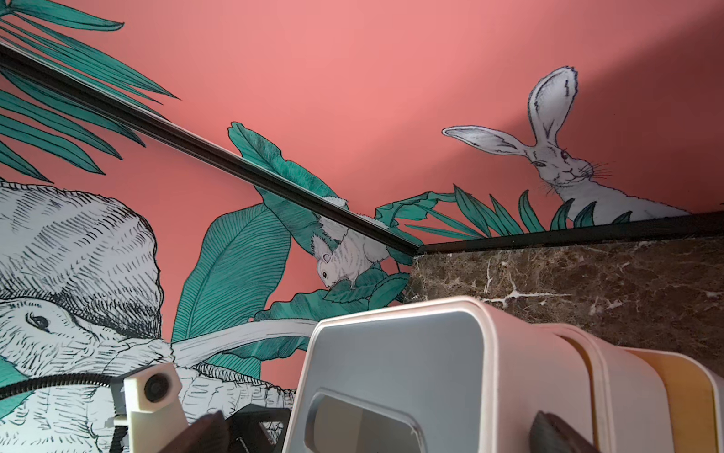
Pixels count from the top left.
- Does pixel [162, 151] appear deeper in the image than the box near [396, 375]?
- yes
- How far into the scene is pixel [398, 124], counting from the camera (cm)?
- roughly 44.4 centimetres
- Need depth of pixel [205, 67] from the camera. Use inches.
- roughly 18.9 inches
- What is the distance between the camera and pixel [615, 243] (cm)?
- roughly 43.7 centimetres
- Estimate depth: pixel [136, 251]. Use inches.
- roughly 25.7 inches
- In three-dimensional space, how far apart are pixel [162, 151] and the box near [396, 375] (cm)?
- roughly 74.7 centimetres
